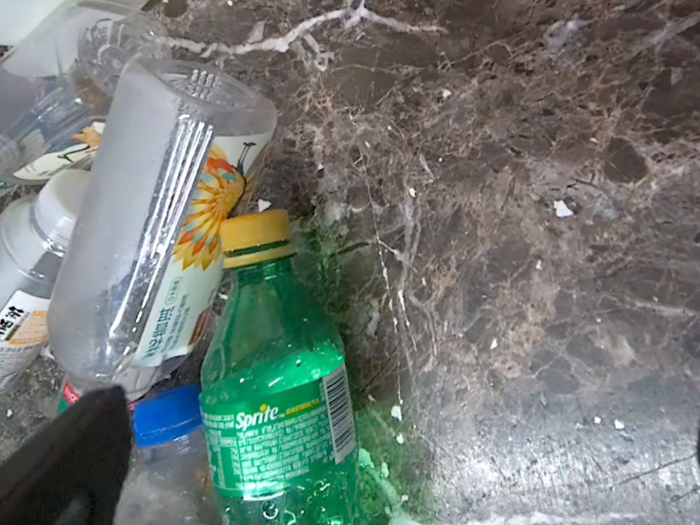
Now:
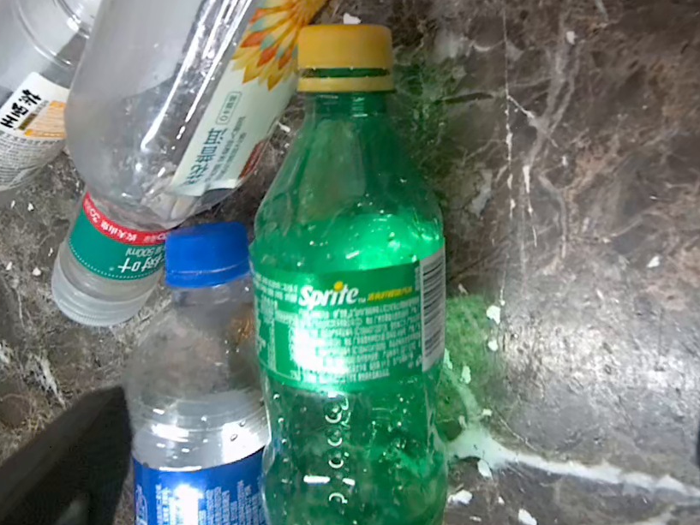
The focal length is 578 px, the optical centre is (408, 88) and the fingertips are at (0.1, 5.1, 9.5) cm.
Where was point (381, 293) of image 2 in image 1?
[296, 407]
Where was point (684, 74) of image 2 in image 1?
[485, 205]
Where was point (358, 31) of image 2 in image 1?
[263, 216]
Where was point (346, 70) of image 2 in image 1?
[256, 247]
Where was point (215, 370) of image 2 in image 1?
out of view
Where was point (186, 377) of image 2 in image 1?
out of view
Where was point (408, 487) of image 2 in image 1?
out of view
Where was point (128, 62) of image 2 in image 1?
[95, 269]
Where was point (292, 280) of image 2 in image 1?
[229, 411]
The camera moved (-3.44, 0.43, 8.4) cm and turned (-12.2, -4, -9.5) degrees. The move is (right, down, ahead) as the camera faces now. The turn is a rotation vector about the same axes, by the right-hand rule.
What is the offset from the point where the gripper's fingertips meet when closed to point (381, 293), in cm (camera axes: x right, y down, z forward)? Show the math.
In image 1: (296, 407)
Lens distortion: small
Corrected for the turn = (296, 407) rotated by (12.2, 4, 9.5) degrees = (308, 242)
Parallax in x = 308 − 381 = -73 px
Pixels from centre = 308 − 408 = -100 px
Depth = (focal length × move right − pixels from centre × move ahead) / parallax = (578 × (-3.44) − (-100) × 8.4) / (-73) = (-1988.32 − (-840)) / (-73) = -1148.32 / (-73) = 15.7 cm
Right of the camera ≈ -0.7 cm
Down from the camera ≈ 5.2 cm
Offset = (right, down, depth) − fingertips = (-0.7, 5.2, 15.7) − (0.1, 5.1, 9.5) = (-0.8, 0.1, 6.2) cm
Is that point where the fingertips would close? no
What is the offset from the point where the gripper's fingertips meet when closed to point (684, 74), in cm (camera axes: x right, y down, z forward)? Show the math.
In image 1: (485, 205)
Lens distortion: small
Corrected for the turn = (485, 205) rotated by (12.2, 4, 9.5) degrees = (514, 96)
Parallax in x = 514 − 684 = -170 px
Pixels from centre = 514 − 408 = 106 px
Depth = (focal length × move right − pixels from centre × move ahead) / parallax = (578 × (-3.44) − 106 × 8.4) / (-170) = (-1988.32 − 890.4) / (-170) = -2878.72 / (-170) = 16.9 cm
Right of the camera = (x − centre x) × depth / focal length = (684 − 408) × 16.9 / 578 = 8.1 cm
Down from the camera = (y − centre y) × depth / focal length = (74 − 88) × 16.9 / 578 = -0.4 cm
Offset = (right, down, depth) − fingertips = (8.1, -0.4, 16.9) − (0.1, 5.1, 9.5) = (8.0, -5.5, 7.4) cm
Is that point where the fingertips would close? no
